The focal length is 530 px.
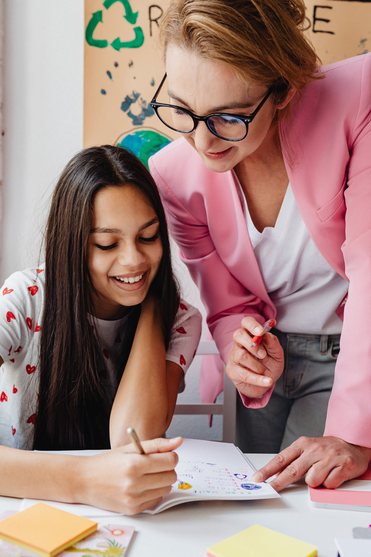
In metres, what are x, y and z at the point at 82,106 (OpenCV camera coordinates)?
(-0.34, -0.56, 1.72)

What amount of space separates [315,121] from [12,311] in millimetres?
700

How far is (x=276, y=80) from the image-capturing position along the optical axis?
0.84 m

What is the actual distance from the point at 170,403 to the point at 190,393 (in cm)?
75

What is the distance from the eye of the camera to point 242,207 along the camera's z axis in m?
1.08

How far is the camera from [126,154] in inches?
44.3

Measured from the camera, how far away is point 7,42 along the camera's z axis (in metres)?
1.70

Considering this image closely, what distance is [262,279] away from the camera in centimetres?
112

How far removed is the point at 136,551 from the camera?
1.94 feet

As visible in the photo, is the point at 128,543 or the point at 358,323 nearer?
the point at 128,543

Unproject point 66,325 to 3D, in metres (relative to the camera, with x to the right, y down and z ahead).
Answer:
(-0.24, 0.10, 1.07)

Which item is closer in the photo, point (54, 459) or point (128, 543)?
point (128, 543)

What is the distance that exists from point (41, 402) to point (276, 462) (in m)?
0.52

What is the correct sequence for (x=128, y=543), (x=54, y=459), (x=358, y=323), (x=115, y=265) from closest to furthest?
1. (x=128, y=543)
2. (x=54, y=459)
3. (x=358, y=323)
4. (x=115, y=265)

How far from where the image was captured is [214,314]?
1.20 metres

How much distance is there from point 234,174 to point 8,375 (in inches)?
25.7

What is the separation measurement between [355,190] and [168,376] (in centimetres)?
52

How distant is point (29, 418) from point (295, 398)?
0.61 meters

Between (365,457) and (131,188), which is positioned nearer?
(365,457)

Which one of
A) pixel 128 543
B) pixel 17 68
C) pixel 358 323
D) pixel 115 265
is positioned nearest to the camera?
pixel 128 543

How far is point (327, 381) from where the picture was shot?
1175 mm

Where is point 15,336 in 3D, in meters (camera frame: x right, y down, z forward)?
(-0.35, 0.12, 1.07)

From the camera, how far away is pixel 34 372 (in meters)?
1.13
